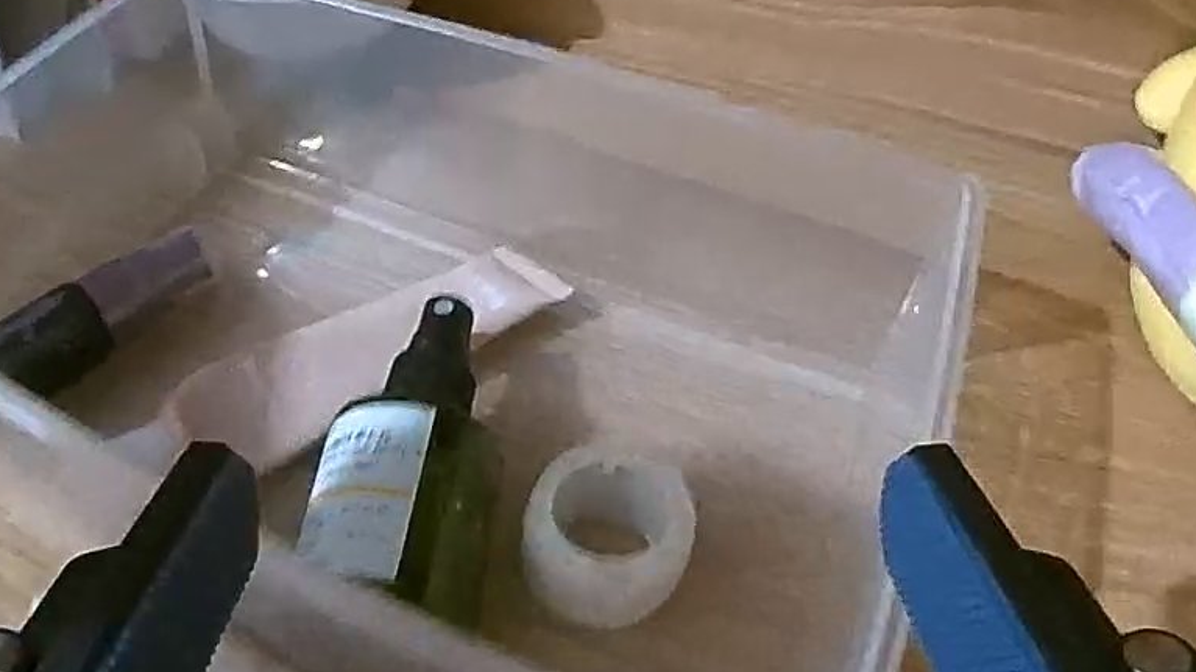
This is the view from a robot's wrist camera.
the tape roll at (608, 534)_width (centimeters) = 4
